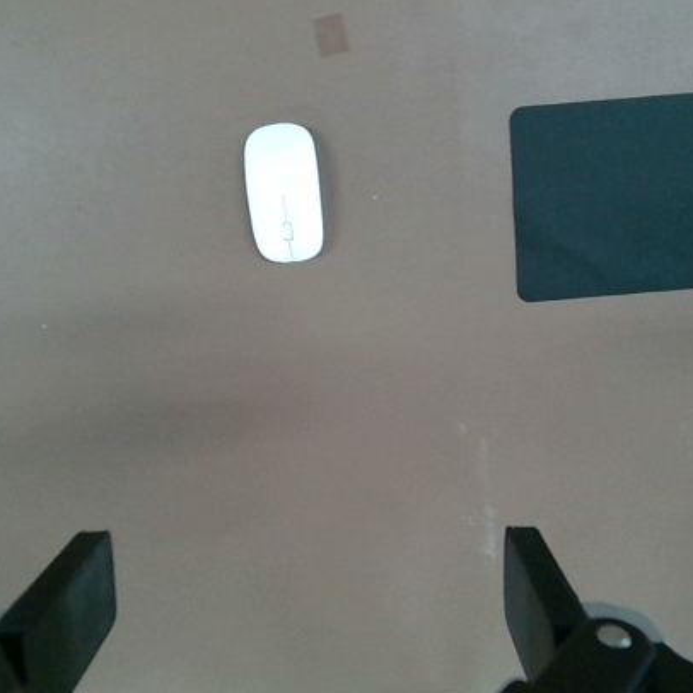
The longest measurement of the white mouse is around 11.2 cm.
The z-distance from the camera to the white mouse is 53.4 cm.
In reality, the white mouse is 5.9 cm wide.
